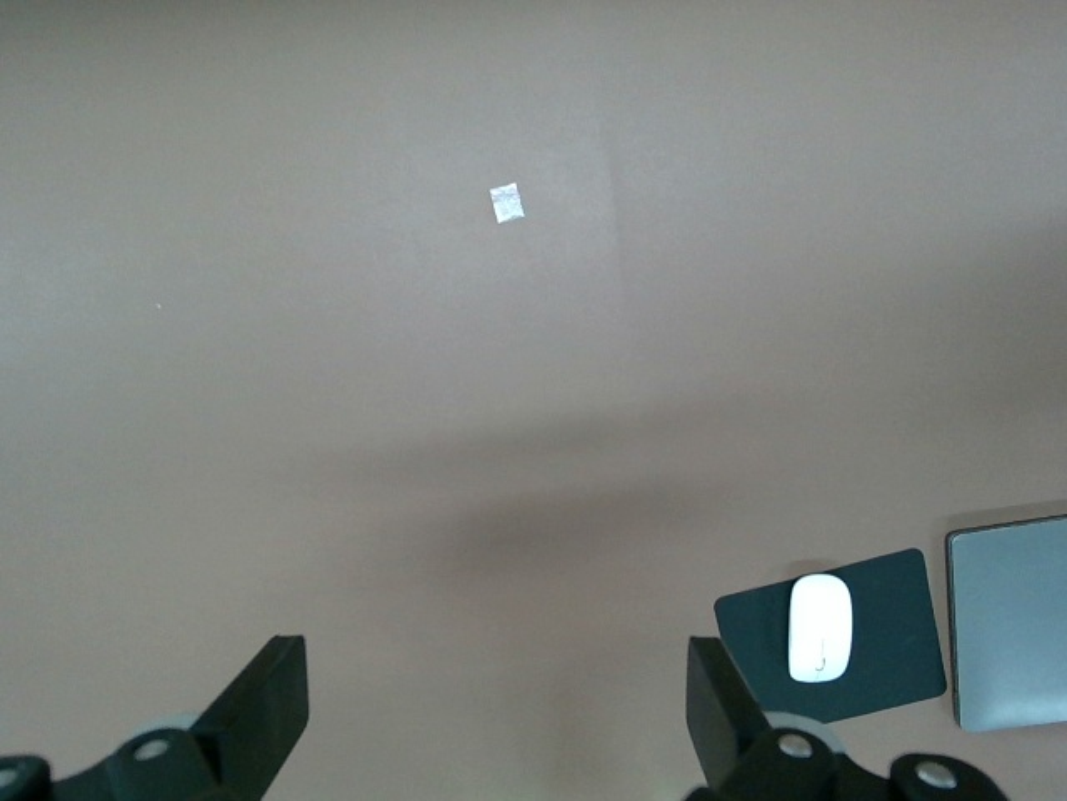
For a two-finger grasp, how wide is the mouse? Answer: about 5.8cm
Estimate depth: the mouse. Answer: about 61.0cm
